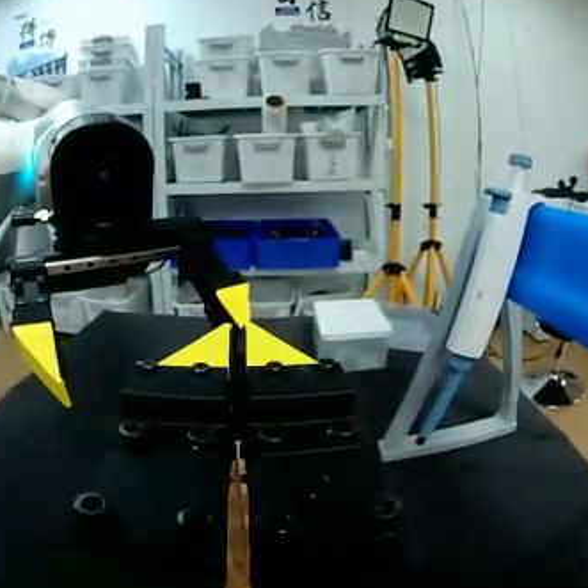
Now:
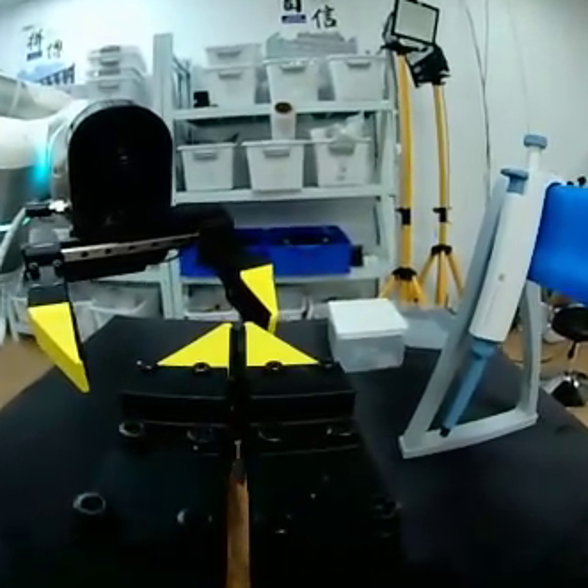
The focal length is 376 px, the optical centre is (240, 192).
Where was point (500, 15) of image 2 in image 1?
[495, 12]
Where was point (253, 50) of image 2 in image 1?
[245, 42]
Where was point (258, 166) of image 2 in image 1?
[248, 158]
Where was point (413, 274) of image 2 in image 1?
[401, 269]
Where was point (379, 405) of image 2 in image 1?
[367, 406]
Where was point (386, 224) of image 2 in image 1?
[376, 218]
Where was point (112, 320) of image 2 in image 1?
[103, 314]
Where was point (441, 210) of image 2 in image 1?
[431, 206]
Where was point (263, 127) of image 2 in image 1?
[254, 119]
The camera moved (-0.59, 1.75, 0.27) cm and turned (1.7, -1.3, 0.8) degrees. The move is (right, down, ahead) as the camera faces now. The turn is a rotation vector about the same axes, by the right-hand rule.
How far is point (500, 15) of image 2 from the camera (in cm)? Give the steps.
In image 1: (495, 12)
Lens distortion: too large to triangulate
Estimated depth ≈ 209.3 cm
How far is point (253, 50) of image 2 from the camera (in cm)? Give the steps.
In image 1: (245, 42)
Lens distortion: too large to triangulate
Estimated depth ≈ 191.5 cm
